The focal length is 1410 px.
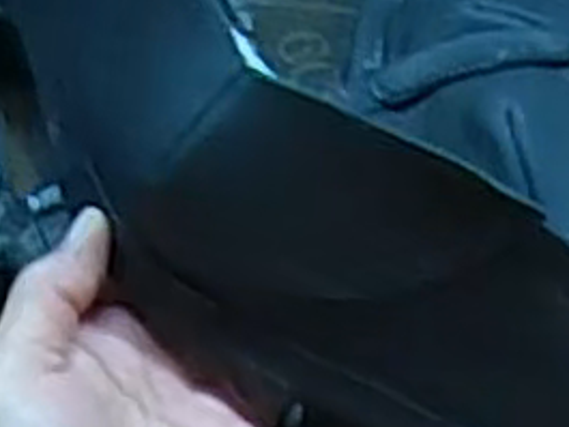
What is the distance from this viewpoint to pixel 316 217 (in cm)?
37.2

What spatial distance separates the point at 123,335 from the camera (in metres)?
0.403

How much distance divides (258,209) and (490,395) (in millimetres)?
83

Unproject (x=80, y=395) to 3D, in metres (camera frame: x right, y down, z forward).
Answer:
(-0.054, 0.048, 0.373)

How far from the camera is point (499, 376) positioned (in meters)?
0.384

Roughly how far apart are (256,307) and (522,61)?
133mm

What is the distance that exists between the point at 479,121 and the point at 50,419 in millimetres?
164

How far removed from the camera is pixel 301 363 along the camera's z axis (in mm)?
395

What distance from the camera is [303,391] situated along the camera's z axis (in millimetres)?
398

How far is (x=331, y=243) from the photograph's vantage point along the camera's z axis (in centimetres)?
37.5

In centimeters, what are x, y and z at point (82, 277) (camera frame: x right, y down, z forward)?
(-5.6, 1.8, 39.1)

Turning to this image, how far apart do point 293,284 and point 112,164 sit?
0.061 metres

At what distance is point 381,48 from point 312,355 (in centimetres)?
14.5

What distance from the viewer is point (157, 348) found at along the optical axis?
40.5cm

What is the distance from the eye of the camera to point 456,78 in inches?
18.04

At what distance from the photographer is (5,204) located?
1.438ft

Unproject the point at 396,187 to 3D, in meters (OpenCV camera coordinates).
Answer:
(0.029, -0.007, 0.366)
